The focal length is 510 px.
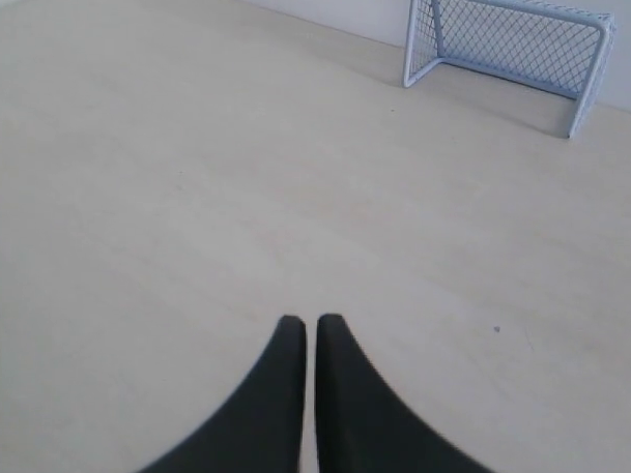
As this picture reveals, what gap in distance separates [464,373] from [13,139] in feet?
1.733

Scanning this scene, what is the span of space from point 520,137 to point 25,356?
49.9cm

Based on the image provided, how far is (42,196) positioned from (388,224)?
1.096ft

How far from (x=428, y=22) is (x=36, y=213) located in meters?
0.480

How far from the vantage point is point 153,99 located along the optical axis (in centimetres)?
62.1

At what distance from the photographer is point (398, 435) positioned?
72 millimetres

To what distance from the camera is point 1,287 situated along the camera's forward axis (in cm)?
42.1

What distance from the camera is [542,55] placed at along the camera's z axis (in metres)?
0.581

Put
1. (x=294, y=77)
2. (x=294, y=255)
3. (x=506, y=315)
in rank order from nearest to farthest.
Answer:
1. (x=506, y=315)
2. (x=294, y=255)
3. (x=294, y=77)

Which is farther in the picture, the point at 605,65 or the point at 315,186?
the point at 605,65

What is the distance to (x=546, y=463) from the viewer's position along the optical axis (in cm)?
31.2

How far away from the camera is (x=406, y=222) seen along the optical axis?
1.505 feet

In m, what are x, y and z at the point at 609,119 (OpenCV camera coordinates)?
(0.324, -0.129, 0.562)

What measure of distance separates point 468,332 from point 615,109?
37.1 centimetres

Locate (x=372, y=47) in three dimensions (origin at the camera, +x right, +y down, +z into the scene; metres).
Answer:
(0.080, -0.265, 0.706)

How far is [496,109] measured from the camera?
0.584 m

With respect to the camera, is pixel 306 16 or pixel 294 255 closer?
pixel 294 255

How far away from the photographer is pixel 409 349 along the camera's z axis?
0.368 m

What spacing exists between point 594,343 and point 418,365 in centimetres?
12.7

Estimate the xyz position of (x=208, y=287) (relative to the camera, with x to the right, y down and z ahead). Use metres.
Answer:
(-0.086, 0.041, 0.413)

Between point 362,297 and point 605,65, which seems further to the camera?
point 605,65

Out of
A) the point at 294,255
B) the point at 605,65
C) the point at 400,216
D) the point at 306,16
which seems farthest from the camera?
the point at 306,16

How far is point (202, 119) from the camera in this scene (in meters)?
0.588
